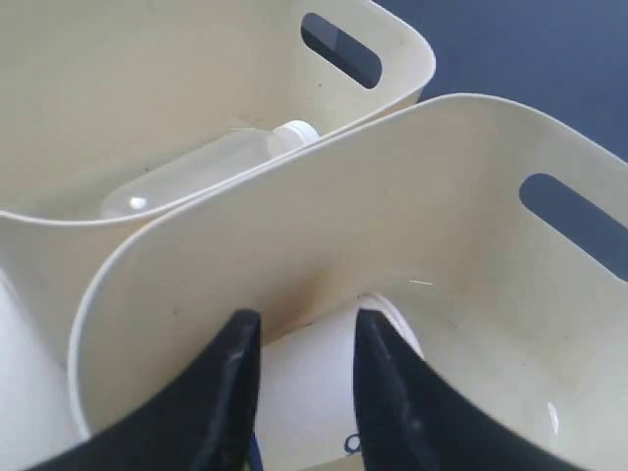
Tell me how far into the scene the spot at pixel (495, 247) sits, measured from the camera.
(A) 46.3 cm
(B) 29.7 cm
(B) 29.7 cm
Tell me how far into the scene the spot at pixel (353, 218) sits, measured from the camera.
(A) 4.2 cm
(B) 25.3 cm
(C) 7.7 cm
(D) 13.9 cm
(B) 25.3 cm
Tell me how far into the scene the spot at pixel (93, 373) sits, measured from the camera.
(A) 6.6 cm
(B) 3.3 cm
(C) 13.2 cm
(C) 13.2 cm
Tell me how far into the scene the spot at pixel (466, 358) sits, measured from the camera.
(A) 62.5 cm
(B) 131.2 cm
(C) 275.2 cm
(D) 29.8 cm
(D) 29.8 cm
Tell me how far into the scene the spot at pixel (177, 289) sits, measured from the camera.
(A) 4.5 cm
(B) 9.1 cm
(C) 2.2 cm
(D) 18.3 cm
(D) 18.3 cm
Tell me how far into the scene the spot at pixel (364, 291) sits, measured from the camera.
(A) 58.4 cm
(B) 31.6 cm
(B) 31.6 cm
